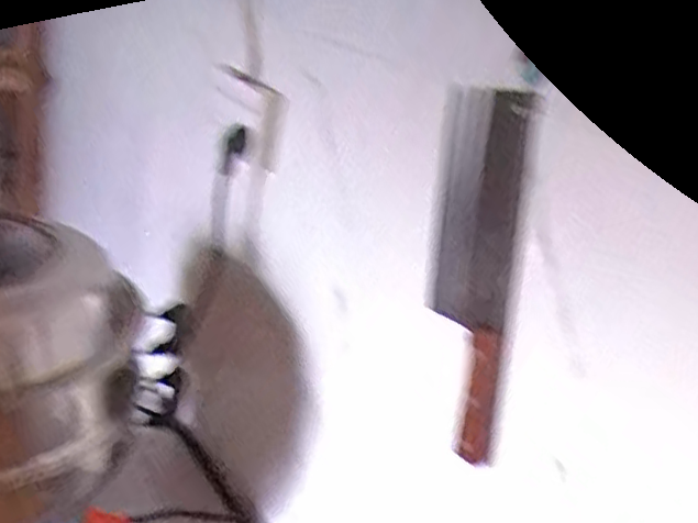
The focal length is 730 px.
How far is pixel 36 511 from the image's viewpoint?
2.416 feet

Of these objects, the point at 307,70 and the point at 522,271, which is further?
the point at 307,70

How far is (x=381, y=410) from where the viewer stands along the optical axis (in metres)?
0.871

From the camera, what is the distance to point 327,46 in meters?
0.697

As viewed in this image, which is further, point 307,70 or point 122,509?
point 122,509

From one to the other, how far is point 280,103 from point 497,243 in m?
0.343

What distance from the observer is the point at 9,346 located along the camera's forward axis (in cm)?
69.4

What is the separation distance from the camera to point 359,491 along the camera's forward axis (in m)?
0.879

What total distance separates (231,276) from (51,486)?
1.063 feet

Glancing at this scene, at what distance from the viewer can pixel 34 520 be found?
745mm

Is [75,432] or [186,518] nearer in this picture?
[75,432]

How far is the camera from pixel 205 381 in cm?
101.1

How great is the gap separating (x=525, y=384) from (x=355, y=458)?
1.186 feet

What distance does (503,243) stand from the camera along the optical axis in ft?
1.871

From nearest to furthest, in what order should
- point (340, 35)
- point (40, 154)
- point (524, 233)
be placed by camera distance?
point (524, 233) → point (340, 35) → point (40, 154)

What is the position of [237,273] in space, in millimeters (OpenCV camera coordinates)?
(-141, 15, 924)

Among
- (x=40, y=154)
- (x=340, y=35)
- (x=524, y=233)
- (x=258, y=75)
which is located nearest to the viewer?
(x=524, y=233)

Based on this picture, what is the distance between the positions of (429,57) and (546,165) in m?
0.250

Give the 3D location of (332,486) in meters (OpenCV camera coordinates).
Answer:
(-0.020, 0.274, 0.888)

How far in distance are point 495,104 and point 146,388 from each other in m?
0.583

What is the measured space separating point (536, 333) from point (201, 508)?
563 millimetres

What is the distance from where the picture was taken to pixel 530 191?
541 millimetres

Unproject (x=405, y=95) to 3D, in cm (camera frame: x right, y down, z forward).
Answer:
(5.8, -17.1, 74.9)
